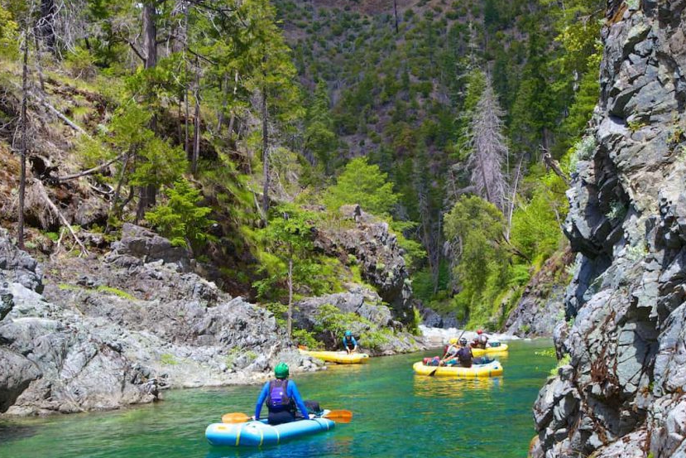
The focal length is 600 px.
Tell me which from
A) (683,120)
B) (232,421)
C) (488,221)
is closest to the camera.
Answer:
(683,120)

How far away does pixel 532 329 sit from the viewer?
1468 inches

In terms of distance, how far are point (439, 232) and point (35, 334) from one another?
5884 centimetres

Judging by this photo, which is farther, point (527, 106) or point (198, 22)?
point (527, 106)

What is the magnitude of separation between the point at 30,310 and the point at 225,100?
67.0 feet

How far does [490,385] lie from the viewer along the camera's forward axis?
18159 millimetres

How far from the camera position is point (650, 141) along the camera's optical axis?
29.8 ft

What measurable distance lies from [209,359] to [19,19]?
663 inches

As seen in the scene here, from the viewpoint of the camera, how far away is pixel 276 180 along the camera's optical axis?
37802 mm

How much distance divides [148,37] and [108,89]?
4723 millimetres

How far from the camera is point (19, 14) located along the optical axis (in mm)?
25796

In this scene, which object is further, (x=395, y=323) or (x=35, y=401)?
(x=395, y=323)

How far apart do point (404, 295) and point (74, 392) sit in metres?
25.0

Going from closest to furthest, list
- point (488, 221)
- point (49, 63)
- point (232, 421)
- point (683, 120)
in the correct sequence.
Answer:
1. point (683, 120)
2. point (232, 421)
3. point (49, 63)
4. point (488, 221)

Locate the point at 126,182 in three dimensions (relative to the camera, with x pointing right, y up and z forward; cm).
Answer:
(-950, 203, 2675)

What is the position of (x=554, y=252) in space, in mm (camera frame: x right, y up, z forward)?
(14390, -1583, 40837)

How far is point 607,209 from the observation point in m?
9.84

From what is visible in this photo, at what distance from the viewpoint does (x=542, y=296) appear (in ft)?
124

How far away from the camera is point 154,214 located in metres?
24.9

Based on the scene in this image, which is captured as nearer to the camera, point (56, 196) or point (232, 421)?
point (232, 421)

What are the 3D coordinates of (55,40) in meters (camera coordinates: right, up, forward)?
(-13.91, 9.10, 29.74)

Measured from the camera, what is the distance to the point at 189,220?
26.1 meters

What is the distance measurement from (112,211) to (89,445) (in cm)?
1569
